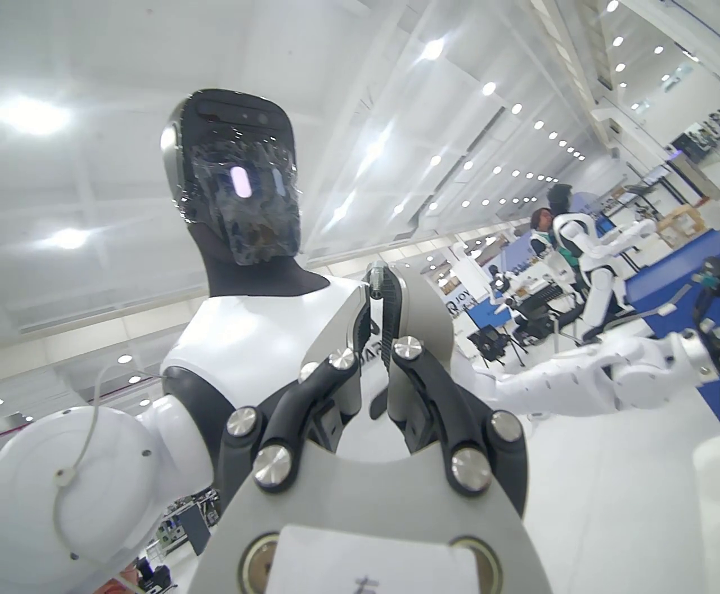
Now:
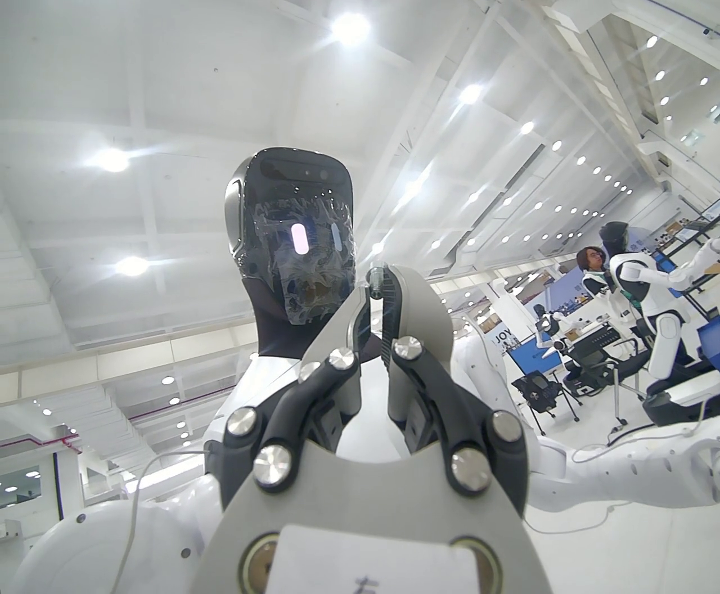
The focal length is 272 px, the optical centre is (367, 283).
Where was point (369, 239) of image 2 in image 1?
[331, 203]
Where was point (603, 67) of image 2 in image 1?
[562, 29]
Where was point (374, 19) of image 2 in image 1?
out of view
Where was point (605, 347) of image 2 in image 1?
[549, 302]
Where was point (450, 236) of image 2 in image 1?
[413, 200]
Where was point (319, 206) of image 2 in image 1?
[259, 149]
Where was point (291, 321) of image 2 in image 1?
[238, 262]
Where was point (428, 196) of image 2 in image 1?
[390, 158]
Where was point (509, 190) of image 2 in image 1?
[470, 153]
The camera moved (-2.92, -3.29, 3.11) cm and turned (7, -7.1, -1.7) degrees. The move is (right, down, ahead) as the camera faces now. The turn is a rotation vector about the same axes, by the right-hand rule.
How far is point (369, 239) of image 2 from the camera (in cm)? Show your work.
Same point in image 1: (331, 203)
Lens distortion: small
Corrected for the turn = (331, 203) rotated by (-7, 7.1, 1.7) degrees = (367, 238)
Parallax in x = 367 - 369 = -2 px, too small to triangulate
Depth by eye ~ 482.4 cm
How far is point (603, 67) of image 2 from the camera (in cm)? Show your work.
Same point in image 1: (562, 29)
Lens distortion: too large to triangulate
Depth by eye ~ 408.5 cm
